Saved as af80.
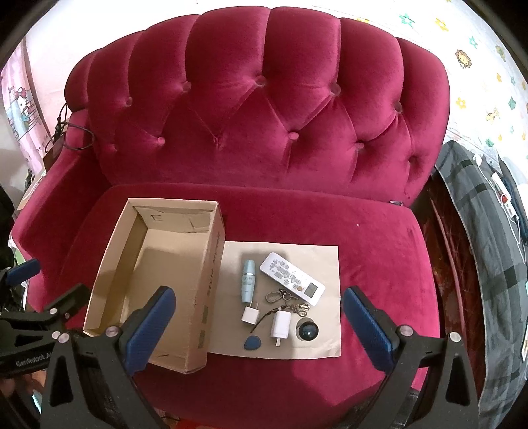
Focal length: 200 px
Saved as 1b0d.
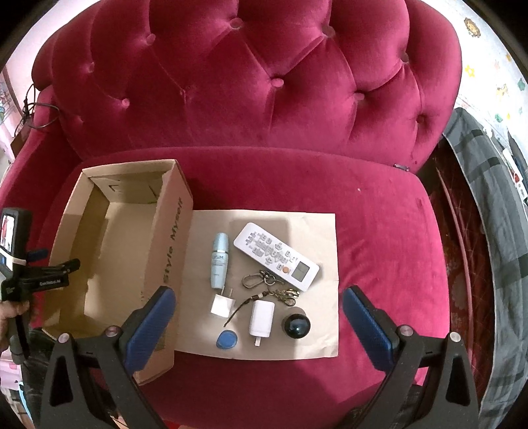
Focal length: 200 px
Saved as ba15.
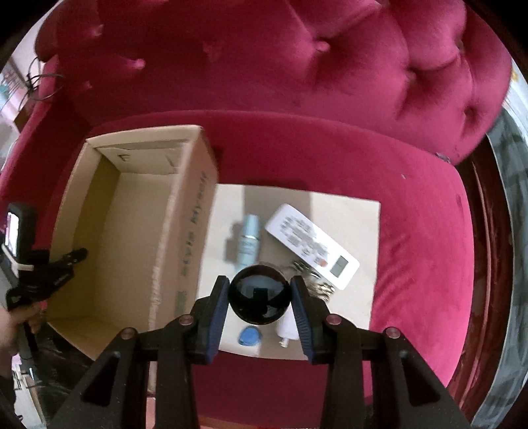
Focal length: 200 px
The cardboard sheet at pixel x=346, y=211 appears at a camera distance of 0.269 m.
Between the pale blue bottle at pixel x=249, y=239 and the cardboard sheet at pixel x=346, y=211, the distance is 0.142 m.
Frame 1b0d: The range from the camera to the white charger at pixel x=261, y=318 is 0.244 m.
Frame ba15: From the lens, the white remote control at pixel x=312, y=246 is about 0.248 m away.
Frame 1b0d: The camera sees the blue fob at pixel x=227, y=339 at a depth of 0.255 m.
